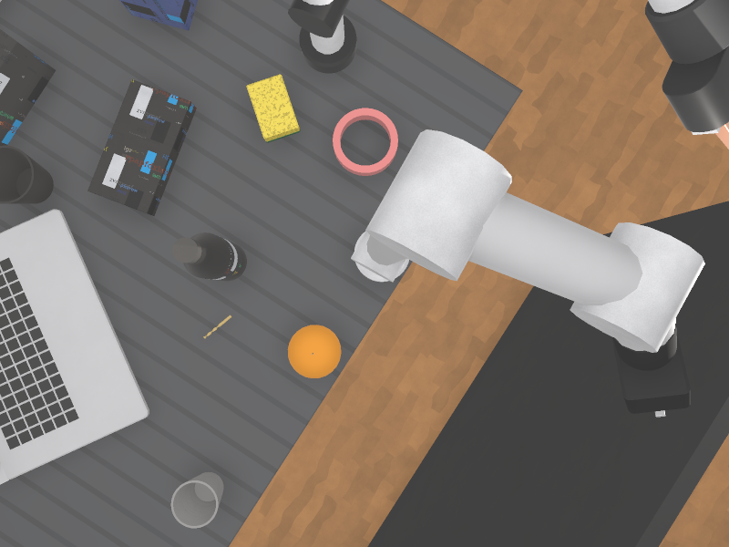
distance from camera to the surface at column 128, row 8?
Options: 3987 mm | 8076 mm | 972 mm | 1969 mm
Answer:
972 mm
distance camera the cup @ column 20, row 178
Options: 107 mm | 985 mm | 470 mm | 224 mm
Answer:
985 mm
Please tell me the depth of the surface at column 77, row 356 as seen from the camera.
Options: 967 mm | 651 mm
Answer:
967 mm
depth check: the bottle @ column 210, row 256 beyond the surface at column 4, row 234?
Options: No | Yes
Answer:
No
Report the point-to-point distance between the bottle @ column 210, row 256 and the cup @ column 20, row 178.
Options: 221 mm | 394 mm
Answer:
394 mm
